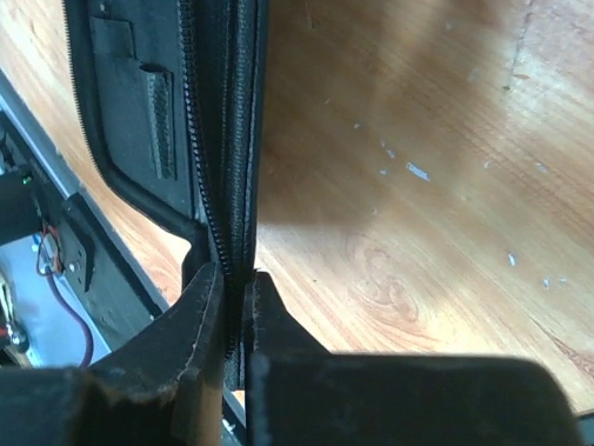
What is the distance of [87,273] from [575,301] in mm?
379

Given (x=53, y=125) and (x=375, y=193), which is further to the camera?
(x=53, y=125)

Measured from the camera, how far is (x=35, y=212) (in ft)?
1.448

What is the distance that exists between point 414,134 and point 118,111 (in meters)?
0.184

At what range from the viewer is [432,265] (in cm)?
17.3

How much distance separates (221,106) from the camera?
0.138 meters

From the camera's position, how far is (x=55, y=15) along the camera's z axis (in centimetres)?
31.8

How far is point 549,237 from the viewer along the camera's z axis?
14.2 cm

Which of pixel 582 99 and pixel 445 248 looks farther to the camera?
pixel 445 248

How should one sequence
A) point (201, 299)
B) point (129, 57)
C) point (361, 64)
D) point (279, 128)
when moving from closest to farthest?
point (201, 299)
point (361, 64)
point (279, 128)
point (129, 57)

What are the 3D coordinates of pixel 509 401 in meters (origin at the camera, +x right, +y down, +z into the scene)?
(0.013, 0.011, 0.033)

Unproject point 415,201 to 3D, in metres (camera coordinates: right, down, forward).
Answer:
(0.039, -0.007, 0.169)

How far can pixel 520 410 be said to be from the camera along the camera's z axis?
33 mm

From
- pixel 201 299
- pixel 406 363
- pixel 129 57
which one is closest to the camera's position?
pixel 406 363

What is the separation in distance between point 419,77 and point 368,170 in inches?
1.48

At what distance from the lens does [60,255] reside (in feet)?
1.518

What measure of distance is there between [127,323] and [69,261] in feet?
0.306

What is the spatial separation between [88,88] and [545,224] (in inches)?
9.77

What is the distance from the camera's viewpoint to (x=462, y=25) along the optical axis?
0.452 ft

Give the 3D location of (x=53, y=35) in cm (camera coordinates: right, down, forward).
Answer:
(-16.7, -12.9, 33.2)

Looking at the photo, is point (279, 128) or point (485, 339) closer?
point (485, 339)

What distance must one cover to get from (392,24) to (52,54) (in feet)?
0.938

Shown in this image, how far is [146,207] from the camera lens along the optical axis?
0.281 metres
